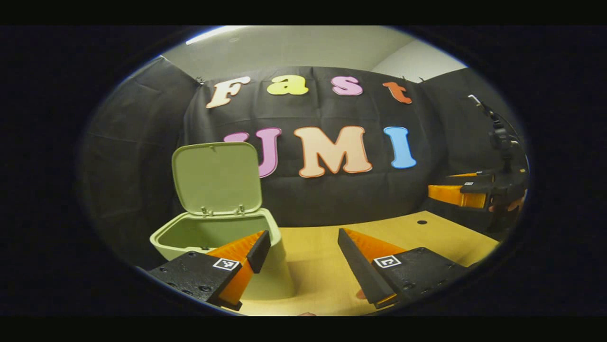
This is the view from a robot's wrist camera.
Tell me how far into the scene point (293,258) sits, measured from the camera. Measure in cm. Answer in JSON. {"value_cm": 49.6}
Tell me how far into the scene the wooden table @ (322,266) sits, measured from the camera. Measure in cm. Answer in JSON. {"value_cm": 43.6}
Tell me how far into the scene point (276,216) sits, measured from the camera. Measure in cm. Answer in JSON. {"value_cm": 73.7}
Tell me how far into the scene point (183,170) sits, measured from the camera. Measure in cm. Answer in JSON. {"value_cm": 24.5}
Tell me how far into the scene point (374,88) sits, measured from the camera. Measure in cm. Answer in JSON. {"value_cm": 72.1}
